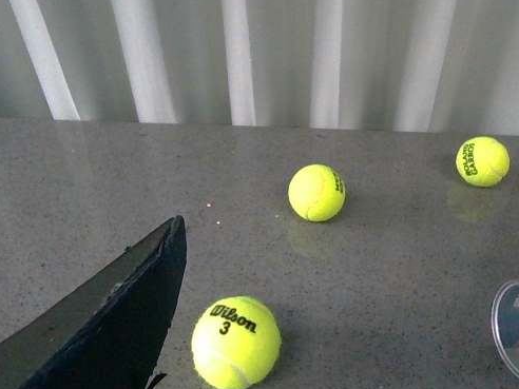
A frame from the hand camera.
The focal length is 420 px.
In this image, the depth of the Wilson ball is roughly 310 mm.
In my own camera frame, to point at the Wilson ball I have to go down.
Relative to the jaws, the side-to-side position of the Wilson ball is 67 mm left.
